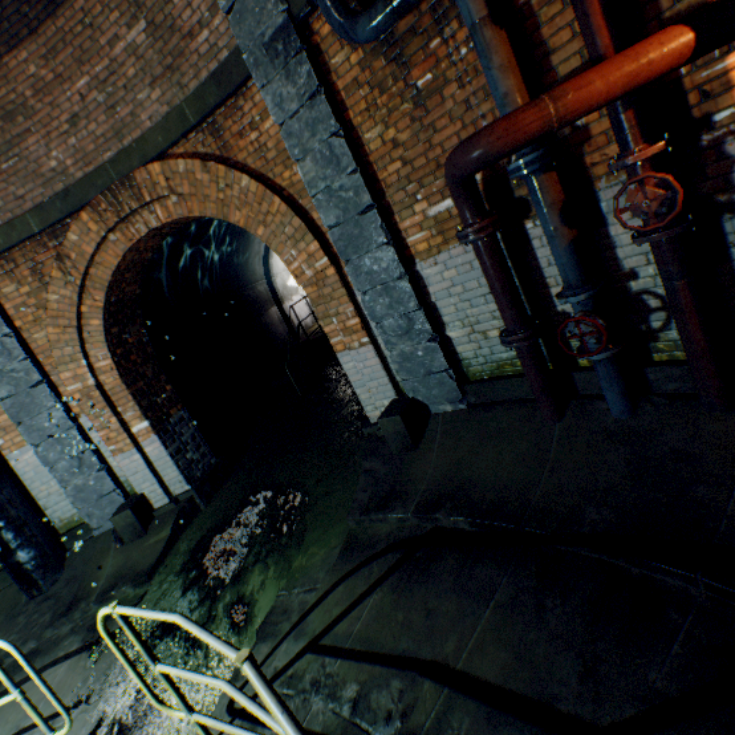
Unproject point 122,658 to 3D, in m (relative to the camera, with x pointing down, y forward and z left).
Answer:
(1.98, 2.95, 1.68)

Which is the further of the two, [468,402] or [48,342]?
[48,342]

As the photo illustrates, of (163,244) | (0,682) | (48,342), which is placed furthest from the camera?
(163,244)

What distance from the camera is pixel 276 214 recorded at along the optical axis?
483 cm

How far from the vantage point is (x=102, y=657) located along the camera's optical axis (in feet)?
14.6

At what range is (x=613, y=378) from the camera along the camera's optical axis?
11.4 feet

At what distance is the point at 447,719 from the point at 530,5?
14.9 feet

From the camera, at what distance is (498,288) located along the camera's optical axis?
3668 mm

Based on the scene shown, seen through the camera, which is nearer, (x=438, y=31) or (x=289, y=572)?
(x=438, y=31)

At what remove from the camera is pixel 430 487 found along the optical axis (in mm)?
4358

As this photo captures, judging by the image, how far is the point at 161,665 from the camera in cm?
284

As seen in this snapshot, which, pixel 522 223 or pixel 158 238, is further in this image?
pixel 158 238

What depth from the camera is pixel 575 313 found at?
3369 millimetres

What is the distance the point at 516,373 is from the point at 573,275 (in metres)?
1.43

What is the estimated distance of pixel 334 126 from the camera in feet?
13.2

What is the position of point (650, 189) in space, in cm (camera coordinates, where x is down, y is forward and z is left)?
(-106, 251, -166)

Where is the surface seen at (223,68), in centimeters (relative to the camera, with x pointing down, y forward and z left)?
(-323, 436, 155)

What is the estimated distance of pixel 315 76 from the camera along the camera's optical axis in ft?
12.7

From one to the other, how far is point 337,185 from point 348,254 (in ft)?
2.36

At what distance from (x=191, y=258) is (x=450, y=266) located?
686cm

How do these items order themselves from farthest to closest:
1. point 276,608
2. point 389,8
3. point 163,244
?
1. point 163,244
2. point 276,608
3. point 389,8

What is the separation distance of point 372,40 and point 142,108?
10.9ft

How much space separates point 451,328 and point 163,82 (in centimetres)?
443
